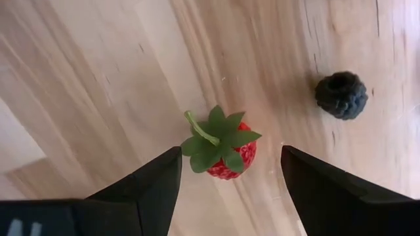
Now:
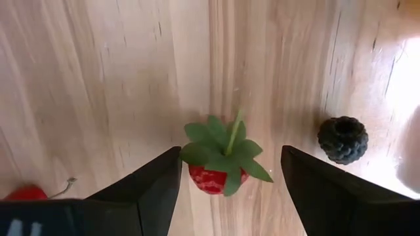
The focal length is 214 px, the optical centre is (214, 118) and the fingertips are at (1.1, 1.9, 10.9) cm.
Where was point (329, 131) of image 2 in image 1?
[323, 91]
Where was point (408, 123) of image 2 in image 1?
[416, 58]
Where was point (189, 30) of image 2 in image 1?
[165, 41]
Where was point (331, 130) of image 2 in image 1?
[325, 90]
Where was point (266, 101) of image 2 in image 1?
[255, 81]
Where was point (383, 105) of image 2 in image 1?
[380, 48]
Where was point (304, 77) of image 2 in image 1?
[285, 48]
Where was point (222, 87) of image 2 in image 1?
[210, 81]
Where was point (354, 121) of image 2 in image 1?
[345, 75]
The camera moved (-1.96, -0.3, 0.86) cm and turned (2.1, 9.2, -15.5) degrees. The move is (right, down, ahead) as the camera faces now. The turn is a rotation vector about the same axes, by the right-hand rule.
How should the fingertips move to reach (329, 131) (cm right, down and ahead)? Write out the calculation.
Match in image 1: (323, 91)
Lens distortion: small
Without the rotation = (323, 91) rotated by (-2.1, -9.2, 15.5) degrees = (285, 124)
Shift in x = 285 − 329 = -44 px
Pixels from centre = 285 − 214 = 71 px
Depth = (focal length × move right − pixels from centre × move ahead) / shift = (214 × (-1.96) − 71 × 0.86) / (-44) = (-419.44 − 61.06) / (-44) = -480.5 / (-44) = 10.9 cm
Right of the camera = (x − centre x) × depth / focal length = (329 − 214) × 10.9 / 214 = 5.9 cm
Down from the camera = (y − centre y) × depth / focal length = (131 − 118) × 10.9 / 214 = 0.7 cm
Offset = (right, down, depth) − fingertips = (5.9, 0.7, 10.9) − (1.1, 1.9, 10.9) = (4.8, -1.2, 0.0) cm
If I closed now, would that point be between the fingertips? maybe
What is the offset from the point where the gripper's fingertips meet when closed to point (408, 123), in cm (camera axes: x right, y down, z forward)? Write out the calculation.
Match in image 1: (416, 58)
Lens distortion: small
Without the rotation = (416, 58) rotated by (-2.1, -9.2, 15.5) degrees = (365, 118)
Shift in x = 365 − 408 = -43 px
Pixels from centre = 365 − 214 = 151 px
Depth = (focal length × move right − pixels from centre × move ahead) / shift = (214 × (-1.96) − 151 × 0.86) / (-43) = (-419.44 − 129.86) / (-43) = -549.3 / (-43) = 12.8 cm
Right of the camera ≈ 11.8 cm
Down from the camera ≈ 0.3 cm
Offset = (right, down, depth) − fingertips = (11.8, 0.3, 12.8) − (1.1, 1.9, 10.9) = (10.7, -1.6, 1.9) cm
If I closed now, would that point be between the fingertips? no
